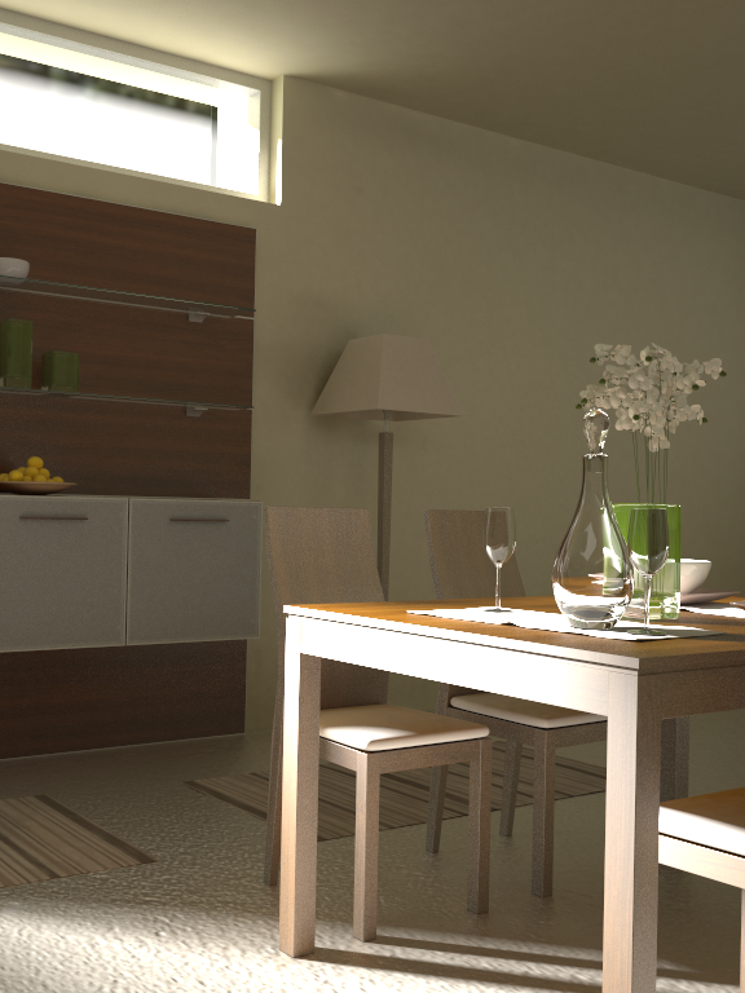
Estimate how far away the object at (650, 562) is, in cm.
213.7
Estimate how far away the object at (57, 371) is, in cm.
446.1
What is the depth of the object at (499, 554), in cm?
256.0
